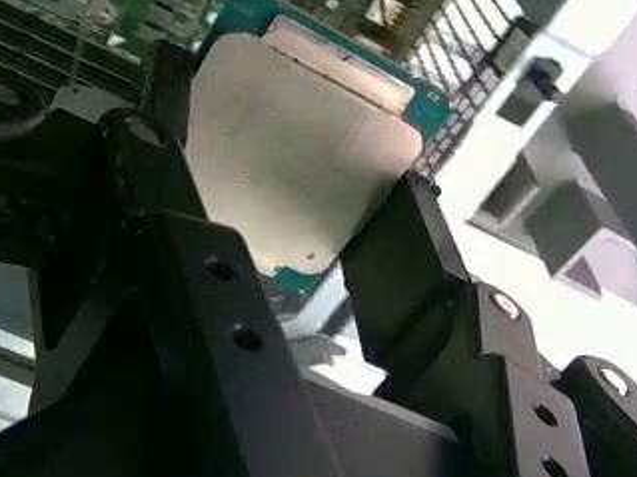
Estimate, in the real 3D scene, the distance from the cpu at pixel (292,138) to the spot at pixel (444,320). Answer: Around 4 centimeters, point to point.
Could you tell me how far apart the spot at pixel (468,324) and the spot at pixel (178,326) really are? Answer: About 5 centimeters.
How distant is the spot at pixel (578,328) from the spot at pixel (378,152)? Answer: ~38 centimeters
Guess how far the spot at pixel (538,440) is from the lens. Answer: Around 9 centimeters.
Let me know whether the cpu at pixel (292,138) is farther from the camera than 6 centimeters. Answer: yes
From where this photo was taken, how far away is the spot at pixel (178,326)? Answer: The spot at pixel (178,326) sits about 8 centimeters away.
